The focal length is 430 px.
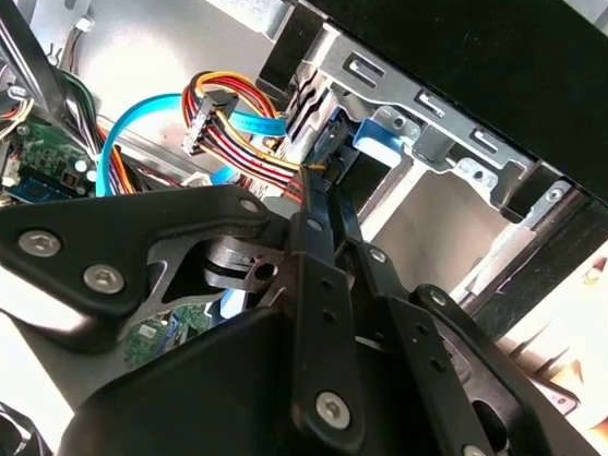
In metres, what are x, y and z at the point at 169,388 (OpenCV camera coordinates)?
(-0.020, 0.024, 0.063)

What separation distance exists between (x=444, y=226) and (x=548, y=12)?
0.419 ft

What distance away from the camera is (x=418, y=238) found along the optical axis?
25.2 centimetres

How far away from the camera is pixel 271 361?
7.6 centimetres

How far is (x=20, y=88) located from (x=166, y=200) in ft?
0.672

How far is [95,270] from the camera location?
7.1 centimetres

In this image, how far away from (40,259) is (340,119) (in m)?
0.115

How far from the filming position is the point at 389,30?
0.379 feet

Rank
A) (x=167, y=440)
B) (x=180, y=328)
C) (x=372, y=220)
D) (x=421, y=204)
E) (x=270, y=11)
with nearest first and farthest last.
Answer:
(x=167, y=440), (x=270, y=11), (x=372, y=220), (x=421, y=204), (x=180, y=328)

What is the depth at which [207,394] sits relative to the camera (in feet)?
0.213

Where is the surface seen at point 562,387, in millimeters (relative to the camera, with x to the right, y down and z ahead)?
(259, 160, 438)

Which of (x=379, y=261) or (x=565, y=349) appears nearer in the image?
(x=379, y=261)

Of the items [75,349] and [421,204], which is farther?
[421,204]

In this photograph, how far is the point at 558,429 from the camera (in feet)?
0.288

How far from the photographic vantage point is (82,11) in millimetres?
209

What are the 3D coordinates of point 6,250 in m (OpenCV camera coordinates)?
(-0.047, 0.004, 0.066)

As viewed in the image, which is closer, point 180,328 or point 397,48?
point 397,48

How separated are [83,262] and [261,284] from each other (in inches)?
1.91

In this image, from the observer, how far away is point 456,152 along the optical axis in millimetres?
153

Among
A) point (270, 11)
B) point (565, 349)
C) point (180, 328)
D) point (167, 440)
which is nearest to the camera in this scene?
point (167, 440)

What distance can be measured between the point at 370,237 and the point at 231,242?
74 millimetres

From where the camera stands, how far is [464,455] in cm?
6.7

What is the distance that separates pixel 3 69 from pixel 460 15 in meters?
0.205
